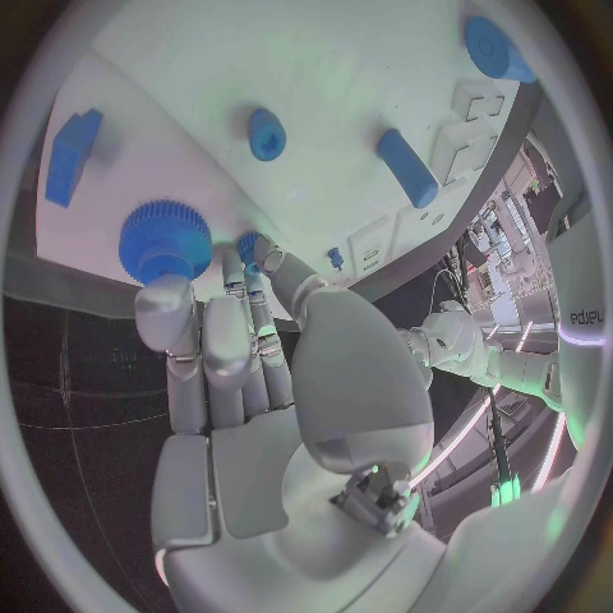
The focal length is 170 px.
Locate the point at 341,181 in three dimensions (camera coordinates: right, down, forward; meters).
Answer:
(0.026, -0.064, 0.098)

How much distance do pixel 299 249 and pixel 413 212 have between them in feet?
0.451

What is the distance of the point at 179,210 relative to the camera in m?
0.075

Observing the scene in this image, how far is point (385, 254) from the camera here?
245 millimetres

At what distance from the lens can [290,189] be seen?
89mm

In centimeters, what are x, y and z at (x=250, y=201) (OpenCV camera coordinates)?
(-3.2, -5.3, 9.9)

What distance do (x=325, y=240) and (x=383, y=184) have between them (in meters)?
0.072

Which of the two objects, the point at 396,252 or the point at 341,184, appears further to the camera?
the point at 396,252

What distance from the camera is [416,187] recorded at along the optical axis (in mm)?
66

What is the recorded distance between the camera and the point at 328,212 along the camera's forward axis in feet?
0.426

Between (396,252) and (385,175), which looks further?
(396,252)

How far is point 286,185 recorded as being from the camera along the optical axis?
0.282ft

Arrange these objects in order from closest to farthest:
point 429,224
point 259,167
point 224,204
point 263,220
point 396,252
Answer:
point 259,167
point 224,204
point 263,220
point 429,224
point 396,252

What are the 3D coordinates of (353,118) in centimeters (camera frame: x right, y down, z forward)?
(2.5, -7.2, 6.2)

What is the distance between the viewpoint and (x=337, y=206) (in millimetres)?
126

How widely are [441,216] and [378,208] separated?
0.147 m

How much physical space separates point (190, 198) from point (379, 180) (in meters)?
0.126

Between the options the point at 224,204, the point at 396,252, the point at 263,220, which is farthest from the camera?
the point at 396,252

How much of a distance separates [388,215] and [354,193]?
0.078 metres

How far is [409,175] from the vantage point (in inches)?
2.67

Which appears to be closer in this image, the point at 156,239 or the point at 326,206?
the point at 156,239

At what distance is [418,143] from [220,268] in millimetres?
179

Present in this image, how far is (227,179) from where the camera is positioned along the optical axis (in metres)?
0.080
